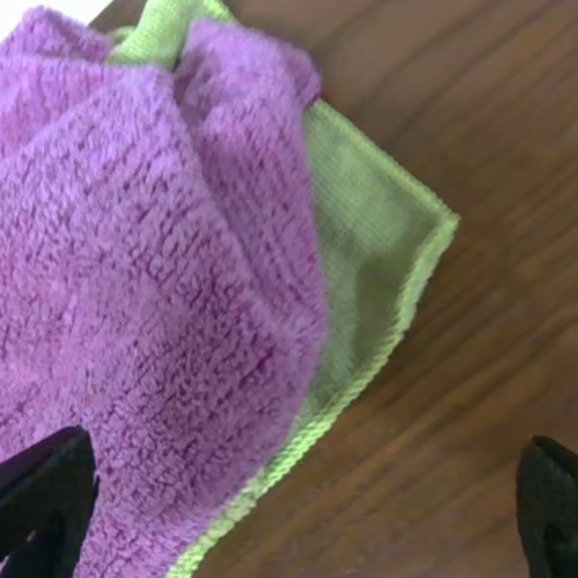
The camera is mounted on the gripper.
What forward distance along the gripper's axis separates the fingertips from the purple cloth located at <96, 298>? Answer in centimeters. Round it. 4 centimeters
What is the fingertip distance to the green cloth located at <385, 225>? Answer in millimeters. 82 millimeters
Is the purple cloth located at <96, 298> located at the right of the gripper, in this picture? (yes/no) no
